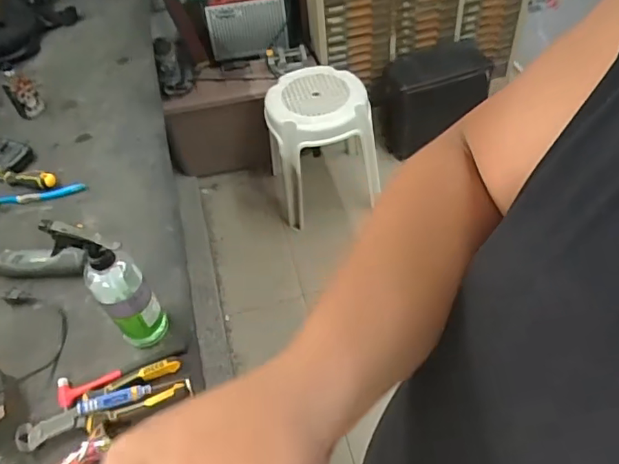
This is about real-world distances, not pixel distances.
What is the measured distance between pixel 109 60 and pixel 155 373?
33.05 inches

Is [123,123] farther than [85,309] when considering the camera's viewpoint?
Yes

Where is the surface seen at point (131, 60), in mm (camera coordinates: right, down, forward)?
(-418, -404, 1241)

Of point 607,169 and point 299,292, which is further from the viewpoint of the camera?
point 299,292

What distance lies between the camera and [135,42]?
1.276 m

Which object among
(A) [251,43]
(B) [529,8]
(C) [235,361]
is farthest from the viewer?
(B) [529,8]

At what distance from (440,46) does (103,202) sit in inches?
56.85

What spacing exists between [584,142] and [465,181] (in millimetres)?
129

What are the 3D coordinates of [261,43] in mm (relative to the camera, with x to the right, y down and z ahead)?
(-179, -700, 1938)

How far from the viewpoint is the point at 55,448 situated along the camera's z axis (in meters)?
0.702

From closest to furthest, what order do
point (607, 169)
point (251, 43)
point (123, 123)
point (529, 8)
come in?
point (607, 169) → point (123, 123) → point (251, 43) → point (529, 8)

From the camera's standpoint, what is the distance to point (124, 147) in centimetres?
107.1

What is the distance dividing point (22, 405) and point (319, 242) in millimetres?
1129

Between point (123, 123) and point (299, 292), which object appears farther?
point (299, 292)

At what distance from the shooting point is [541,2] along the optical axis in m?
2.156

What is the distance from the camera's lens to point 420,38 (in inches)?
73.52

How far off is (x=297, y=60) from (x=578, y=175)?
5.310 feet

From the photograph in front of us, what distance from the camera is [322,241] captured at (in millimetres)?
1764

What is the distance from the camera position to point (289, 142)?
5.215 feet

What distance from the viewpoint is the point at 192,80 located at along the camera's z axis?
5.975 feet

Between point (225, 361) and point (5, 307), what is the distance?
0.850 m

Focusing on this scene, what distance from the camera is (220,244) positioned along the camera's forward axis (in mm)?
1804

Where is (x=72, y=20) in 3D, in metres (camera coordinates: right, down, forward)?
(-0.659, -0.589, 1.467)
